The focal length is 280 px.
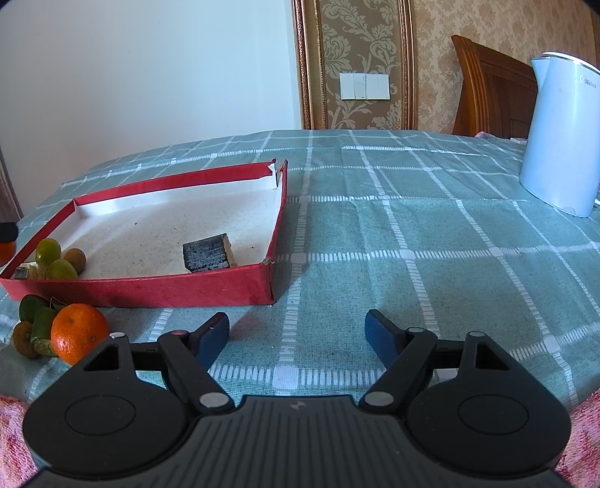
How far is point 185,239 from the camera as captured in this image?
0.26m

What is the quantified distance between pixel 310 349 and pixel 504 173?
1.454ft

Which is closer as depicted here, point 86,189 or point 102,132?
point 86,189

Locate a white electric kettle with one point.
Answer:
(563, 139)

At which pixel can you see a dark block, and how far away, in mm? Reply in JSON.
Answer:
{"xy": [206, 257], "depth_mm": 180}

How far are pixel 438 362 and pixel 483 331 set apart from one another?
0.321 feet

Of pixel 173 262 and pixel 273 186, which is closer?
pixel 173 262

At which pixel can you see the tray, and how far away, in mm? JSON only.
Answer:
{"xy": [169, 289], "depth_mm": 168}

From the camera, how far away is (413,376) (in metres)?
0.06

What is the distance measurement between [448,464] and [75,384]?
0.09 metres

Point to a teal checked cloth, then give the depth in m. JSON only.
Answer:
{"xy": [413, 233], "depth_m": 0.240}

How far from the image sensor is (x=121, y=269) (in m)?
0.22

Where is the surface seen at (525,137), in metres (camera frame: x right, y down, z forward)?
(1.042, -0.515, 0.890)

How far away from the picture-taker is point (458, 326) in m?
0.15

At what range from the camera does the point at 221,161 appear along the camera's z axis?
0.46 metres

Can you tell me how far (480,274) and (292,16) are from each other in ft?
2.72

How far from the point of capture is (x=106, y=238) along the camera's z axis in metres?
0.27

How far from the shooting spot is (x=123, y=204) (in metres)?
0.32

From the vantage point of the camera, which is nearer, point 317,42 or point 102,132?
point 317,42

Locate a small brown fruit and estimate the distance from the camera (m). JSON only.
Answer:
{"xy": [75, 259], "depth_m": 0.210}

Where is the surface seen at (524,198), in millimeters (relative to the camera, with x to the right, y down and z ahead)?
(319, -73, 294)

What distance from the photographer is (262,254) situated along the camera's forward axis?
8.94 inches

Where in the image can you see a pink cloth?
[11,432]
